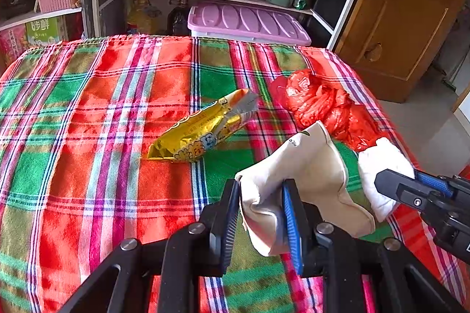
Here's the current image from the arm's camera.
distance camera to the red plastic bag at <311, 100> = 20.7 cm
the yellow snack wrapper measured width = 3.0 cm
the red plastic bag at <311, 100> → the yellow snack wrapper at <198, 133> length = 10.8 cm
